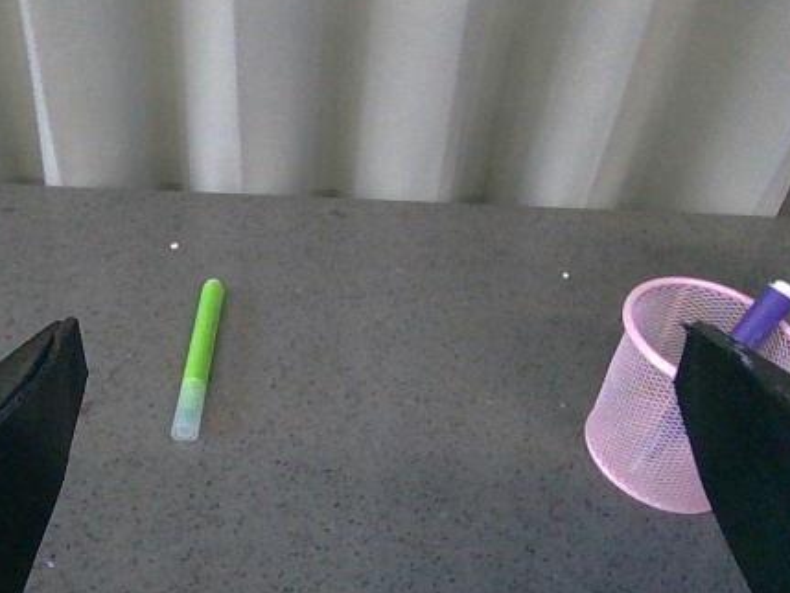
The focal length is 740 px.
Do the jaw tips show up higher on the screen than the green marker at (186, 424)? Yes
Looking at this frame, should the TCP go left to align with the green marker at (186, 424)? Yes
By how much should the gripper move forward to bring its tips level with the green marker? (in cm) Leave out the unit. 22.5
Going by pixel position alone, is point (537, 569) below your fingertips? Yes
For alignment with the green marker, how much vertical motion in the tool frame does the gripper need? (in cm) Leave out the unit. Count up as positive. -25.7
